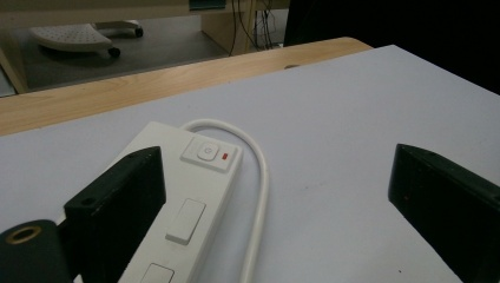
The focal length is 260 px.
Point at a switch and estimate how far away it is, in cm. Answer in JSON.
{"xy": [181, 230], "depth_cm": 15.2}
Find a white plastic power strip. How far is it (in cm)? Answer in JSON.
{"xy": [202, 160], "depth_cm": 19.2}
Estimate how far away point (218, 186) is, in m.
0.180
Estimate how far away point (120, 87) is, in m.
0.321
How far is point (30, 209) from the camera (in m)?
0.174
